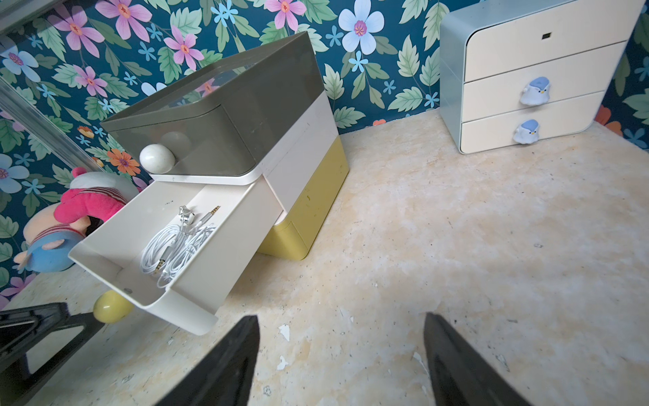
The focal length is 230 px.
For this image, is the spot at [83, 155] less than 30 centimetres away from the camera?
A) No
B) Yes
A
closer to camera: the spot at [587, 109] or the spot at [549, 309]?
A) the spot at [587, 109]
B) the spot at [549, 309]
B
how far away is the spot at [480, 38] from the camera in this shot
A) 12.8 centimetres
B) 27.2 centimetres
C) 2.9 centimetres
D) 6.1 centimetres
B
